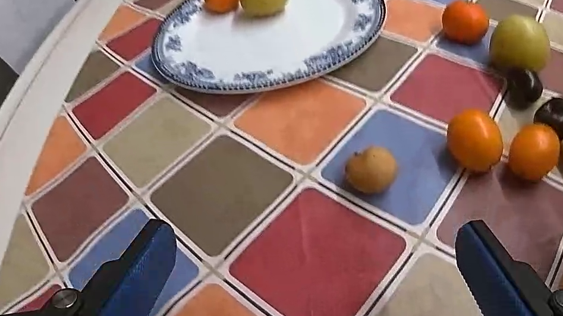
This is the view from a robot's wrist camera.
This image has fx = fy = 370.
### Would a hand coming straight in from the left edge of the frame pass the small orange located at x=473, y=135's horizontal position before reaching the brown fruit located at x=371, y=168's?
no

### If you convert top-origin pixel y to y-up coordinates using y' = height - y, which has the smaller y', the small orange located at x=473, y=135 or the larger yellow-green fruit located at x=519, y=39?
the small orange

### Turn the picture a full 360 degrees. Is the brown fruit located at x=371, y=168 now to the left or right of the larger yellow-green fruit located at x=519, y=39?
left

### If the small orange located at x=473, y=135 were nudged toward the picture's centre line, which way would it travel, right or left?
left

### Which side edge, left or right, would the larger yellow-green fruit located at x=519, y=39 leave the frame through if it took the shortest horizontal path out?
right

